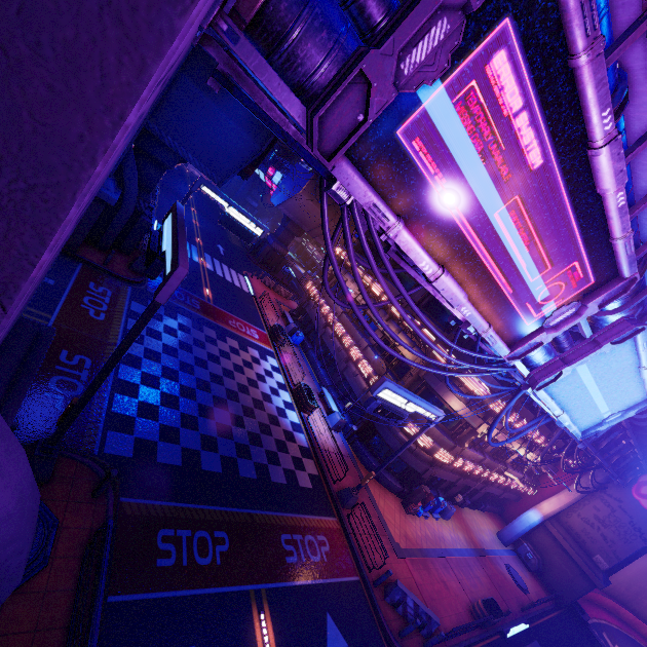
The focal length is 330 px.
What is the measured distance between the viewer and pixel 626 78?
17.1 ft

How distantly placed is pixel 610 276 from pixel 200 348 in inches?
732

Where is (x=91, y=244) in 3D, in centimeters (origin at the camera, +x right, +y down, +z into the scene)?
(-1379, -467, 1952)

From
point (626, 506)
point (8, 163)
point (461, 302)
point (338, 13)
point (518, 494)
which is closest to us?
point (8, 163)

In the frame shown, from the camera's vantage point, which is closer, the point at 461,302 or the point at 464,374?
the point at 461,302

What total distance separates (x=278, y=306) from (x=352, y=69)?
33736mm

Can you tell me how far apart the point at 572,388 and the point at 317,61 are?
1136cm

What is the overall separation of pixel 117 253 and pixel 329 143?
2169 cm

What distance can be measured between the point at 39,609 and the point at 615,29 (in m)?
15.3

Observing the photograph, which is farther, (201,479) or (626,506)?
(626,506)

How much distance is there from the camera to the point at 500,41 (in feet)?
11.8

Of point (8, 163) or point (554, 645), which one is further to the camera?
point (554, 645)

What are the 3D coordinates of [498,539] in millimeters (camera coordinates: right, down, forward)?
(15646, 19336, 29419)

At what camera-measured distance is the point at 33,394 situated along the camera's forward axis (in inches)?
419

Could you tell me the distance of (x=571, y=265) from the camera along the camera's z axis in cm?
638

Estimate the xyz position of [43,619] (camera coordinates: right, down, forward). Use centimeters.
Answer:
(-599, 634, 700)

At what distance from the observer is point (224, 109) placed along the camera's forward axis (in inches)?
655

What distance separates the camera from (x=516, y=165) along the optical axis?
4.66 meters

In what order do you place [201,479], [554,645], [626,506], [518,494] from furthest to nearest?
[518,494] > [626,506] > [554,645] > [201,479]

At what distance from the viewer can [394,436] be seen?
21637mm

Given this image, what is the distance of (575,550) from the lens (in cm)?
2850

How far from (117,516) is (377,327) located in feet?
68.5

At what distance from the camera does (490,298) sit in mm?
6480
